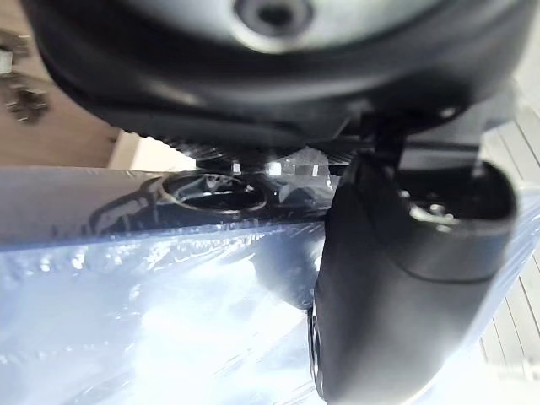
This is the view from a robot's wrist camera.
Question: Locate the shiny folder cover and estimate the distance from the camera (millimetres).
Answer: (127, 321), 67 millimeters

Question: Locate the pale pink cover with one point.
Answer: I'd need a view that shows the pale pink cover, and this one doesn't.

